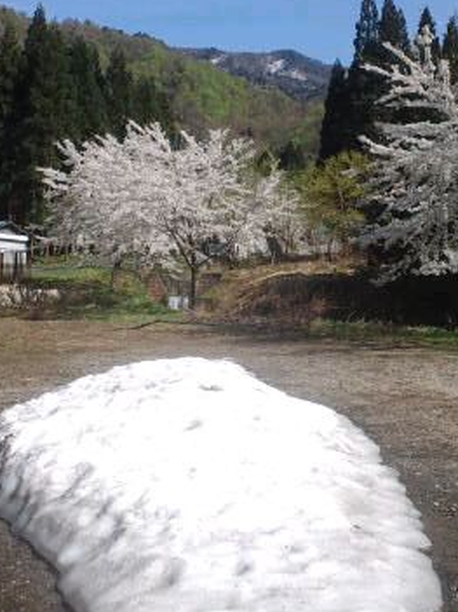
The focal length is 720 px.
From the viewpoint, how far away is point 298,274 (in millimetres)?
23537

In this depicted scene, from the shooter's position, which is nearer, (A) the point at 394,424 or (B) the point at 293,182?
(A) the point at 394,424

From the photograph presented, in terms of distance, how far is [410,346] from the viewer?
1304 cm

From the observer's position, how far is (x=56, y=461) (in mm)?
4824

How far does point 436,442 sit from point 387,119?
31.5 metres

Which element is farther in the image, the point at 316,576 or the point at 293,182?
the point at 293,182

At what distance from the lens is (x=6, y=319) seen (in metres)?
18.5

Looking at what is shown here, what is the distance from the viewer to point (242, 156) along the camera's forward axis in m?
23.5

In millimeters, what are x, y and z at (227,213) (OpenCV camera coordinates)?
(-52, -2944, 22620)

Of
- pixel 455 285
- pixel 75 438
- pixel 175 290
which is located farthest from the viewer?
pixel 175 290

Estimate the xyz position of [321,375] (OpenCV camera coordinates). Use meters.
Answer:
(1.19, 0.87, 9.38)

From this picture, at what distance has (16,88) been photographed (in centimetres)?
4098

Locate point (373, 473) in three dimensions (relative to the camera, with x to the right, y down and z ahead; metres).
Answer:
(0.94, 1.06, 4.81)

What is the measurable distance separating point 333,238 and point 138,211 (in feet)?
54.1

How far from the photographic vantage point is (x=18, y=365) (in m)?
10.6

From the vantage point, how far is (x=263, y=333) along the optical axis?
15333mm

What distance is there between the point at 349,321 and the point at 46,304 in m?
9.14

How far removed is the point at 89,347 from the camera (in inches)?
501

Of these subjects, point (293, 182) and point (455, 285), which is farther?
point (293, 182)

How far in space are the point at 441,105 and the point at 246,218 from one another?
9318mm

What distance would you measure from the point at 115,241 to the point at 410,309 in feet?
30.6

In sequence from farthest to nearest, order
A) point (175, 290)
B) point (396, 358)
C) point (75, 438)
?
1. point (175, 290)
2. point (396, 358)
3. point (75, 438)

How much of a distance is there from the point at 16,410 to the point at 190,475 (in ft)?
7.90
